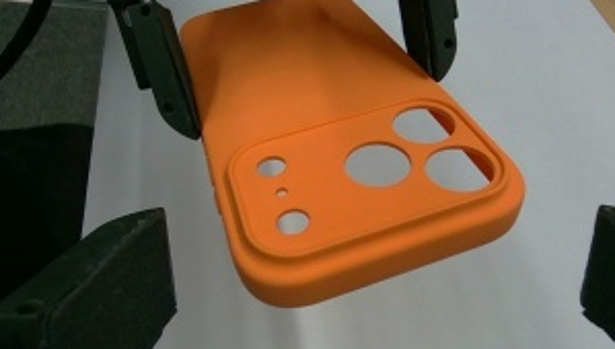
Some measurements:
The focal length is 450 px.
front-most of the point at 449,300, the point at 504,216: The point at 504,216.
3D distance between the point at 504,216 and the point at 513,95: 305 millimetres.
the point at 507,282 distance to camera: 258 millimetres.
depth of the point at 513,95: 368 millimetres.
